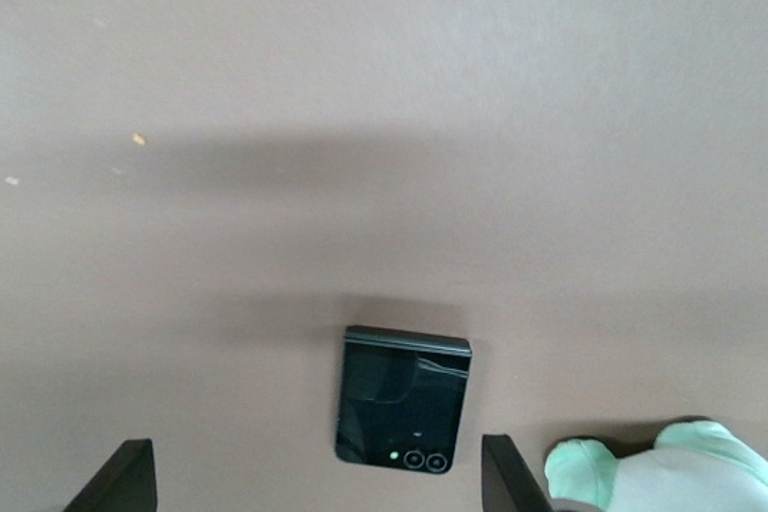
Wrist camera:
the black phone broader than 200 millimetres
A: Yes B: No
B: No
What depth would a depth sensor at the camera report for the black phone?
A: 306 millimetres B: 617 millimetres
A: 306 millimetres
